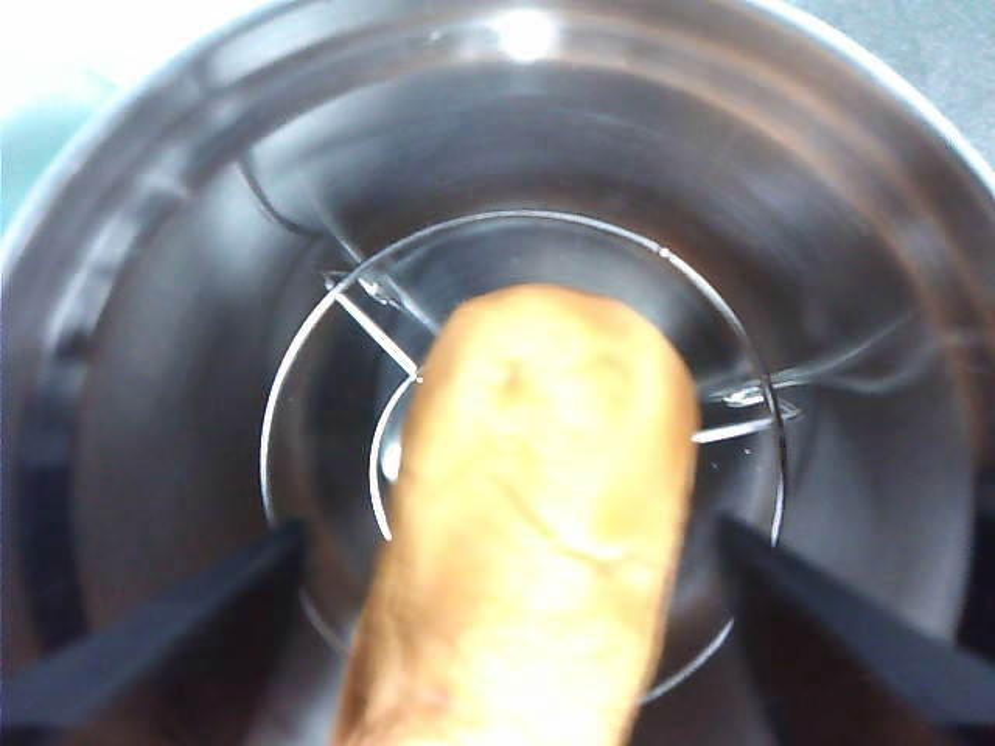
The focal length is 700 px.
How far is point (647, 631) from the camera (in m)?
0.10
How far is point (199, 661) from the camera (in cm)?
8.8
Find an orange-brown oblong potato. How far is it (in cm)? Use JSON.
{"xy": [537, 530], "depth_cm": 10.2}
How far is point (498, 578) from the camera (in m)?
0.10
